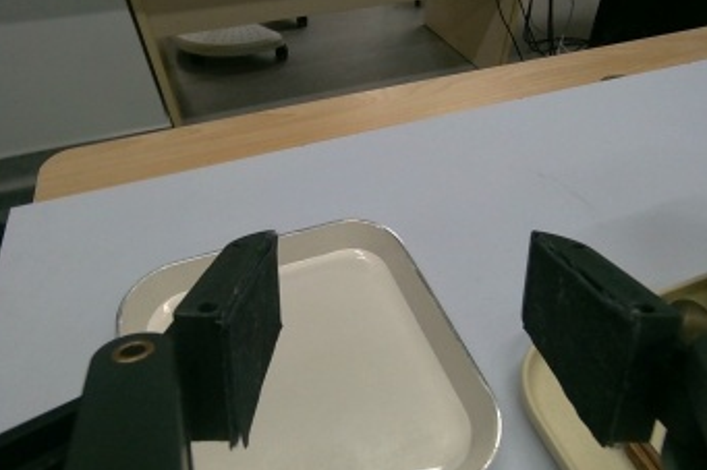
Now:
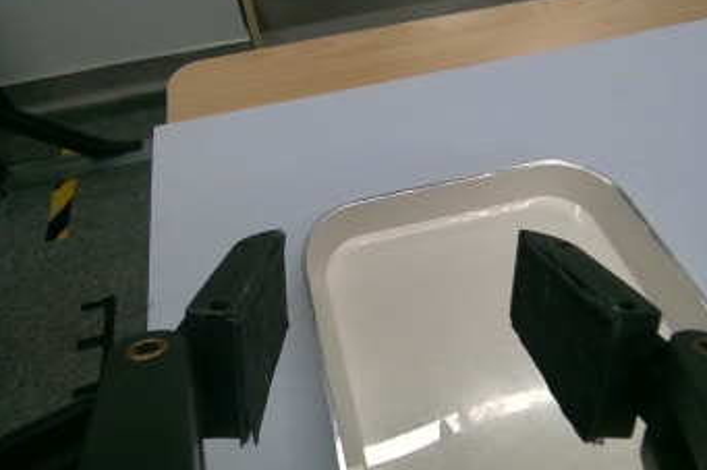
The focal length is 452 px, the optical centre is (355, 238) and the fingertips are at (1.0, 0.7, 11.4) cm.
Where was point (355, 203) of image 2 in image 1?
[176, 264]
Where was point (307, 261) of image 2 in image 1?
[122, 320]
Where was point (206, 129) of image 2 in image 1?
[62, 208]
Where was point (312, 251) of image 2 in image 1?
[128, 310]
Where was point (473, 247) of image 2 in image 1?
[295, 294]
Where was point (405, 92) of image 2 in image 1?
[246, 168]
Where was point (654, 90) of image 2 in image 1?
[449, 159]
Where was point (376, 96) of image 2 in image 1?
[220, 173]
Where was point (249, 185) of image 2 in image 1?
[92, 256]
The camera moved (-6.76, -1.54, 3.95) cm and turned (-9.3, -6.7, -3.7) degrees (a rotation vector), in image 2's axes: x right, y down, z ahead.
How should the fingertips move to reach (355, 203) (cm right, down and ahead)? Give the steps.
Same point in image 1: (176, 264)
Lens distortion: small
Corrected for the turn = (176, 264) rotated by (9.3, 6.7, 3.7) degrees = (235, 181)
Shift in x = 235 - 355 = -120 px
Pixels from centre = 235 - 355 = -120 px
Depth = (focal length * move right - pixels from centre * move ahead) / shift = (452 * (-6.76) - (-120) * 3.95) / (-120) = (-3055.52 - (-474)) / (-120) = -2581.52 / (-120) = 21.5 cm
Right of the camera = (x - centre x) * depth / focal length = (355 - 355) * 21.5 / 452 = 0.0 cm
Down from the camera = (y - centre y) * depth / focal length = (203 - 238) * 21.5 / 452 = -1.7 cm
From the fingertips = (right, down, depth) - fingertips = (0.0, -1.7, 21.5) - (1.0, 0.7, 11.4) = (-1.0, -2.4, 10.1) cm
Would closing now pinch that exact spot? no
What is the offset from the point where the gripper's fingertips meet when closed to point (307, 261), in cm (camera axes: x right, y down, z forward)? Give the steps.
Same point in image 1: (122, 320)
Lens distortion: small
Corrected for the turn = (122, 320) rotated by (9.3, 6.7, 3.7) degrees = (186, 231)
Shift in x = 186 - 307 = -121 px
Pixels from centre = 186 - 355 = -169 px
Depth = (focal length * move right - pixels from centre * move ahead) / shift = (452 * (-6.76) - (-169) * 3.95) / (-121) = (-3055.52 - (-667.55)) / (-121) = -2387.97 / (-121) = 19.7 cm
Right of the camera = (x - centre x) * depth / focal length = (307 - 355) * 19.7 / 452 = -2.1 cm
Down from the camera = (y - centre y) * depth / focal length = (261 - 238) * 19.7 / 452 = 1.0 cm
From the fingertips = (right, down, depth) - fingertips = (-2.1, 1.0, 19.7) - (1.0, 0.7, 11.4) = (-3.1, 0.3, 8.3) cm
Would closing now pinch that exact spot? no
